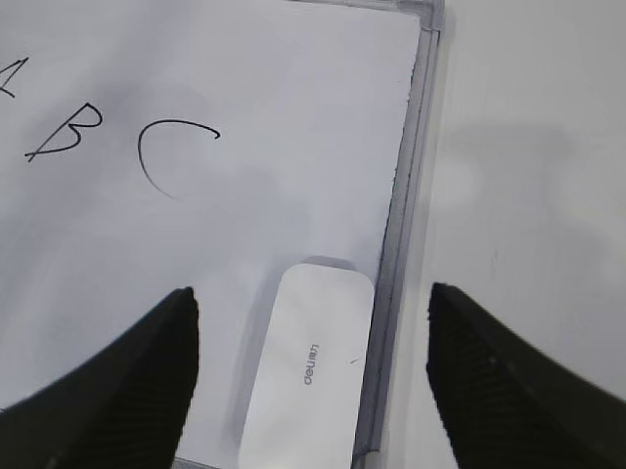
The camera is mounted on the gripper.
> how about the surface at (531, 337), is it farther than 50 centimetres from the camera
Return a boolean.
False
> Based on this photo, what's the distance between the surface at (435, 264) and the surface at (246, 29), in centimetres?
~29.2 centimetres.
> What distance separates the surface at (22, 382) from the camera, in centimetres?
~31.4 centimetres.
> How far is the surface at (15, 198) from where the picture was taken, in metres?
~0.387 metres.
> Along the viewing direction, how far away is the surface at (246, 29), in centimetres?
~46.9 centimetres.
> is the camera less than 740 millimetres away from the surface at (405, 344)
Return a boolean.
True
